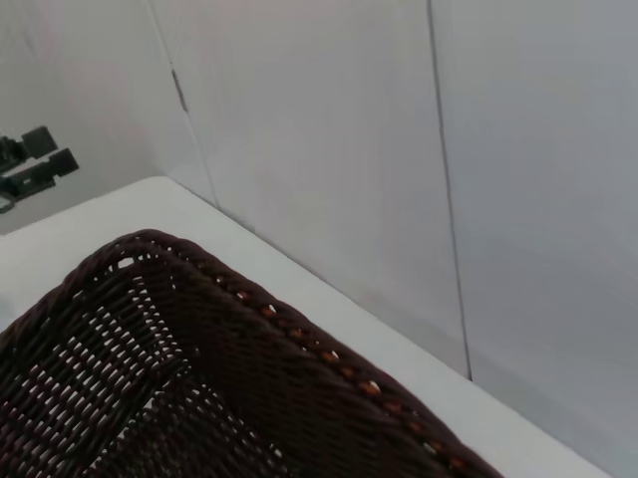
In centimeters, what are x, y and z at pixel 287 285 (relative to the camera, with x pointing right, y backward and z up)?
(-3.8, -59.6, -4.5)

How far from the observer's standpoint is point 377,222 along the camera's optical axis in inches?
17.34

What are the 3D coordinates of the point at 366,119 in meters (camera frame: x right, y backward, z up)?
(0.026, -0.391, 0.078)

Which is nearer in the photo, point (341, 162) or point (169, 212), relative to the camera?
point (341, 162)

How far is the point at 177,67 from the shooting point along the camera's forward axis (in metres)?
0.642

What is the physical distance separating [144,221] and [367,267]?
16.18 inches

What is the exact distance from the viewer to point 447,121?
32.7 centimetres

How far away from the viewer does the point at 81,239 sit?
78.7 centimetres

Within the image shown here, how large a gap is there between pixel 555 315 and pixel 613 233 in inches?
2.70

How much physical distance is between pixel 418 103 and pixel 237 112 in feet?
0.883

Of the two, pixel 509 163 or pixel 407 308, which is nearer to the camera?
pixel 509 163

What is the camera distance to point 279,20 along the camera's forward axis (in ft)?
1.394

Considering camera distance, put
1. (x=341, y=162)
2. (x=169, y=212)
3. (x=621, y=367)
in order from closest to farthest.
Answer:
1. (x=621, y=367)
2. (x=341, y=162)
3. (x=169, y=212)

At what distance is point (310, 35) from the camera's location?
401 mm

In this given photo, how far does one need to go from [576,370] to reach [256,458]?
0.675 ft

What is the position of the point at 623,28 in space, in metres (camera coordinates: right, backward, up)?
(0.110, -0.225, 0.079)

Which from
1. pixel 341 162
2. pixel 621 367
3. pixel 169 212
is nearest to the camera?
pixel 621 367

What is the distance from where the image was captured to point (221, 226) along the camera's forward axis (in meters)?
0.736

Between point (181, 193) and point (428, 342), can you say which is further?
point (181, 193)

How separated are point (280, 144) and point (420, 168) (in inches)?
7.37

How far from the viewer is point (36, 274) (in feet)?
2.403

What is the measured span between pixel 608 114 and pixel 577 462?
0.222m

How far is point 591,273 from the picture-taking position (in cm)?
28.7
